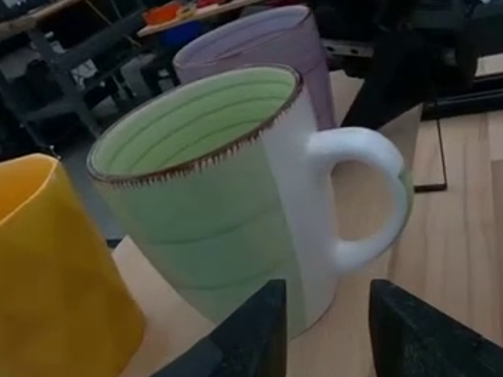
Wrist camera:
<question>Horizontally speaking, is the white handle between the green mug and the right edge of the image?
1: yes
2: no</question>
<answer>1</answer>
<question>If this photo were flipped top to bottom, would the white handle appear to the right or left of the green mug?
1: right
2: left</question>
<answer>1</answer>
